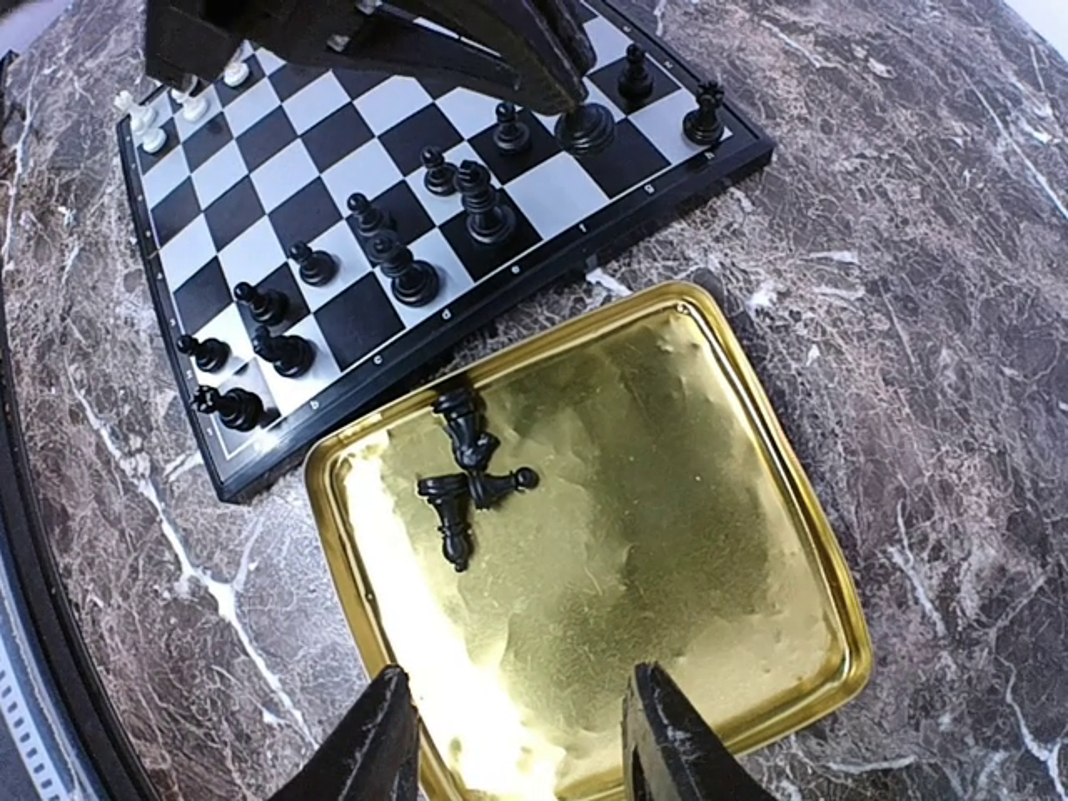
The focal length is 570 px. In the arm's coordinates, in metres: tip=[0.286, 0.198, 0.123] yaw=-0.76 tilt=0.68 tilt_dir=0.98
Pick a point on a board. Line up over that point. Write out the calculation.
Board: at (254, 179)
Going straight down, the gripper lands at: (564, 609)
Offset right in the image ≈ -0.146 m
Offset up in the image ≈ 0.194 m
Image right, in the arm's axes = (cos(yaw), sin(yaw)) = (cos(-0.76), sin(-0.76)) = (0.725, -0.689)
Image up, in the arm's axes = (-sin(yaw), cos(yaw)) = (0.689, 0.725)
Move = offset right · image right + offset up · image up = -0.146 · (0.725, -0.689) + 0.194 · (0.689, 0.725) = (0.028, 0.241) m
Target = tip + move = (0.286, 0.198) + (0.028, 0.241) = (0.314, 0.439) m
Length of the move = √(0.028² + 0.241²) = 0.243 m
Lined up before moving (within 0.02 m)? 0.243 ≥ 0.02, so no
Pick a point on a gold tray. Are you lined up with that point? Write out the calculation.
Gold tray: at (673, 543)
Going straight down, the gripper lands at: (564, 609)
Offset right in the image ≈ 0.040 m
Offset up in the image ≈ 0.023 m
Image right, in the arm's axes = (cos(yaw), sin(yaw)) = (cos(-0.76), sin(-0.76)) = (0.725, -0.689)
Image up, in the arm's axes = (-sin(yaw), cos(yaw)) = (0.689, 0.725)
Move = offset right · image right + offset up · image up = 0.040 · (0.725, -0.689) + 0.023 · (0.689, 0.725) = (0.045, -0.011) m
Target = tip + move = (0.286, 0.198) + (0.045, -0.011) = (0.331, 0.187) m
Length of the move = √(0.045² + (-0.011)²) = 0.046 m
Lined up (within 0.02 m)? 0.046 ≥ 0.02, so no
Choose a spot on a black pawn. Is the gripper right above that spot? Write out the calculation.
Black pawn: at (209, 354)
Going straight down, the gripper lands at: (564, 609)
Offset right in the image ≈ -0.149 m
Offset up in the image ≈ 0.100 m
Image right, in the arm's axes = (cos(yaw), sin(yaw)) = (cos(-0.76), sin(-0.76)) = (0.725, -0.689)
Image up, in the arm's axes = (-sin(yaw), cos(yaw)) = (0.689, 0.725)
Move = offset right · image right + offset up · image up = -0.149 · (0.725, -0.689) + 0.100 · (0.689, 0.725) = (-0.039, 0.175) m
Target = tip + move = (0.286, 0.198) + (-0.039, 0.175) = (0.247, 0.373) m
Length of the move = √((-0.039)² + 0.175²) = 0.179 m
Lined up (within 0.02 m)? 0.179 ≥ 0.02, so no
